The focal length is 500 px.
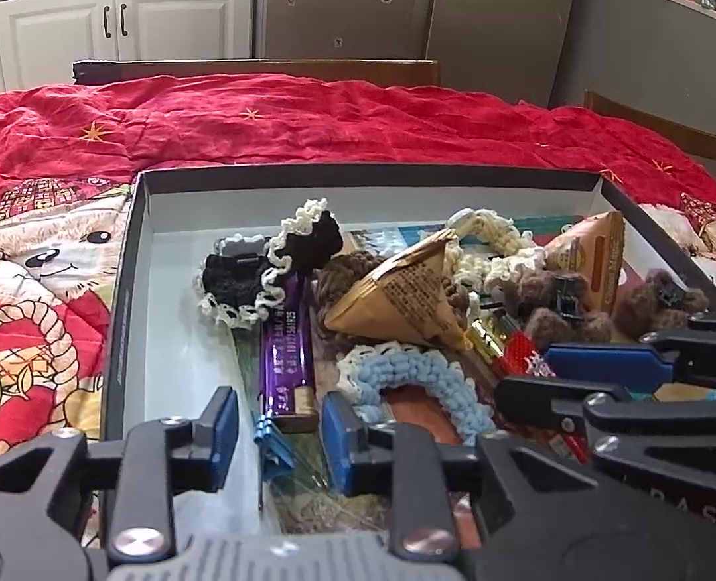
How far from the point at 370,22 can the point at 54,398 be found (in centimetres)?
127.4

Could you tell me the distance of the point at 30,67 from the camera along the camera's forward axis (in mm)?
1290

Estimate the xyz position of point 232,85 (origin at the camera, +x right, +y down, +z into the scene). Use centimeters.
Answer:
(-11.9, -20.2, 44.4)

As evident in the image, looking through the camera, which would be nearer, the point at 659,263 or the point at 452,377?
the point at 452,377

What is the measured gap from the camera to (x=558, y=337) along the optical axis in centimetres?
20.7

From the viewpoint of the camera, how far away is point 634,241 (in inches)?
12.22

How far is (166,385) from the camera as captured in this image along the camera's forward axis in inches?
7.41

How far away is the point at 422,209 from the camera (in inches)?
11.77

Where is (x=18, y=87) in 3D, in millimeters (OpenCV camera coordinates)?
(-1164, -720, 1320)

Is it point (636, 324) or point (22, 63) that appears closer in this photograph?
point (636, 324)

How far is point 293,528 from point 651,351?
14.3 cm

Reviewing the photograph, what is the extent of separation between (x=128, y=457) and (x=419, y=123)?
0.415m

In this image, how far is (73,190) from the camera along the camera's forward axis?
0.288m

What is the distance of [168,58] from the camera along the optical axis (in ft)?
4.685

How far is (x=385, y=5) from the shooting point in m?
1.160

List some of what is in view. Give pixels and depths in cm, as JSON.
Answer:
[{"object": "small blue clip", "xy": [270, 444], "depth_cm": 15.7}, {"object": "box", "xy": [166, 324], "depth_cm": 21.3}, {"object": "red quilt", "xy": [225, 125], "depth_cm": 37.2}]

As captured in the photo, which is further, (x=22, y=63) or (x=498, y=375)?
(x=22, y=63)

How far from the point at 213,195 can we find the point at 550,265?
0.193m
